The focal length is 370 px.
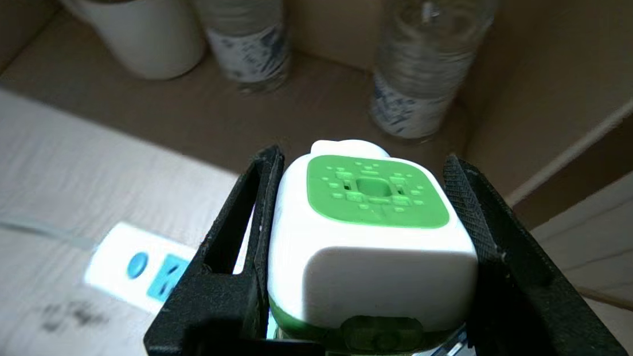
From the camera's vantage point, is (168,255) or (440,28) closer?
(440,28)

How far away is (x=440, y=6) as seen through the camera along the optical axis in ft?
0.685

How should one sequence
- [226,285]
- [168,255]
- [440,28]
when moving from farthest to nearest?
[168,255] → [440,28] → [226,285]

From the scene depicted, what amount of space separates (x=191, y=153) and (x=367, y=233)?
30.5 centimetres

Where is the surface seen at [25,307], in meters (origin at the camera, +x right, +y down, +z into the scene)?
(-0.244, 0.109, 0.314)

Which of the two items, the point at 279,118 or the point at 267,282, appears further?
the point at 279,118

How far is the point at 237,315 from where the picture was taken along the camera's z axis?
0.216ft

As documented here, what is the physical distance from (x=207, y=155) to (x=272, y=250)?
0.285 metres

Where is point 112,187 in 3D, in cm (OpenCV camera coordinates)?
(-18.8, 0.9, 34.5)

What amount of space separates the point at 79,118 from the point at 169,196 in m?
0.137

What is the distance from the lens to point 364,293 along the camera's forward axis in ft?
0.238

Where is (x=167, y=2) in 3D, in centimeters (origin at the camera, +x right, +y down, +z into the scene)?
(-12.6, -14.9, 31.5)

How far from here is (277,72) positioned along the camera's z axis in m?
0.351

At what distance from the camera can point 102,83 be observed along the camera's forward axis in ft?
1.276

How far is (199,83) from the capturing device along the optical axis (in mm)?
380

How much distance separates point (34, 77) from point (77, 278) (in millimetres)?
229

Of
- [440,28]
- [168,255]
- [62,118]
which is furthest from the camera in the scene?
[62,118]

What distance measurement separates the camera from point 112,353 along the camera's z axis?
0.290 m

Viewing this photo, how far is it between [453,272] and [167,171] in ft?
1.040

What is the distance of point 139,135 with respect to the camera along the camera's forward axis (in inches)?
14.24

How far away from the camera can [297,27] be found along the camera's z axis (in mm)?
353

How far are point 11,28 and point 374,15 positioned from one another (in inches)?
14.66

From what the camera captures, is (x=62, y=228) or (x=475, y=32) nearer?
(x=475, y=32)
